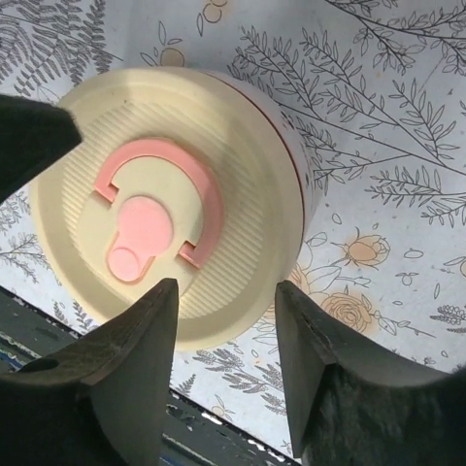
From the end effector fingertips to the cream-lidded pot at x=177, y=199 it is four centimetres.
